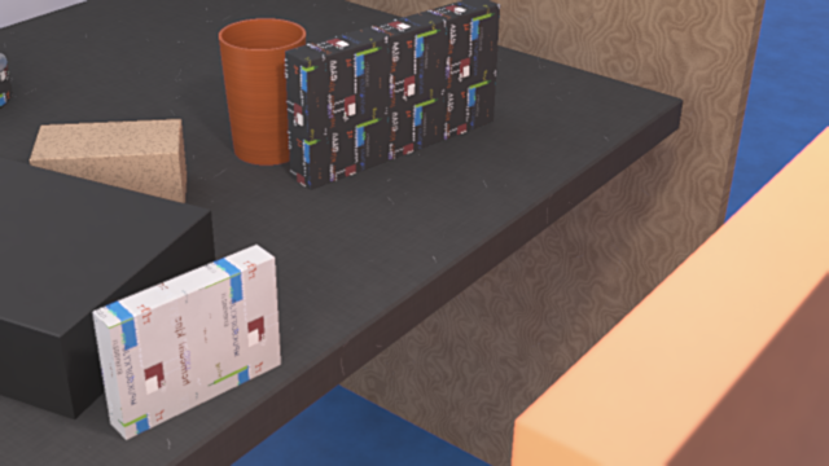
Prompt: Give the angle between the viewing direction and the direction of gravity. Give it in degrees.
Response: 59

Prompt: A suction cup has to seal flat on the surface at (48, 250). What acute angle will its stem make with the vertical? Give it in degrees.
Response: 0

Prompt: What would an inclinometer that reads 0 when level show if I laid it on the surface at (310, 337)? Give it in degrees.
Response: 0

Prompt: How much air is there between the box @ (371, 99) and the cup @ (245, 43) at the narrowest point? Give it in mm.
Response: 17

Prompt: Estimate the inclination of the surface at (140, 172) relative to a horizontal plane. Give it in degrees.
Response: 90

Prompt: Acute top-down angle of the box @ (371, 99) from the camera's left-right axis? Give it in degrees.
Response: 40

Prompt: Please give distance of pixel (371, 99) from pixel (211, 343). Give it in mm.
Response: 272

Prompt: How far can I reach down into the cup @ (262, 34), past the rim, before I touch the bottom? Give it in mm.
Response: 83

